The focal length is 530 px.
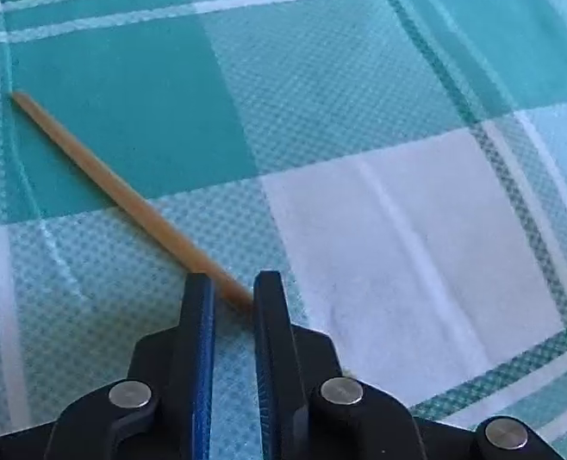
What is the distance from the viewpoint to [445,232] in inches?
6.09

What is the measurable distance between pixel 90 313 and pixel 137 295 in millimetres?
13

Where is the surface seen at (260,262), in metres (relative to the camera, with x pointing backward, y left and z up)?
(-0.141, 0.006, -0.009)

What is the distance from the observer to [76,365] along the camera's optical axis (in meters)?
0.120

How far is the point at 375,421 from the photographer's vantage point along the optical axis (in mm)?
76

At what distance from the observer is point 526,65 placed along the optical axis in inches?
7.72

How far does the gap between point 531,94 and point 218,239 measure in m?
0.136

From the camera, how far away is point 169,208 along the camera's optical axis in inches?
5.61

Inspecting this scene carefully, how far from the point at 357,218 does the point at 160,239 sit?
5.5cm

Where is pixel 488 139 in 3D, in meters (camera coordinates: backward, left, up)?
(-0.174, -0.072, 0.030)

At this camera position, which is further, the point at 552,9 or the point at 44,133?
the point at 552,9

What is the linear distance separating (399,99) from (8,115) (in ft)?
0.421

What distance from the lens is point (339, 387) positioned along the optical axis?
0.083m

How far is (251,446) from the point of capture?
12.0cm

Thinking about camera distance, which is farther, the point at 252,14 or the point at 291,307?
the point at 252,14

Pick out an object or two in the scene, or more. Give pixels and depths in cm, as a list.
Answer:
- teal-and-white checked tablecloth (403,67): 18.2 cm

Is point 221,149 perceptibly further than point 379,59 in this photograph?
No

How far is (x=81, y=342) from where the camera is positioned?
123mm
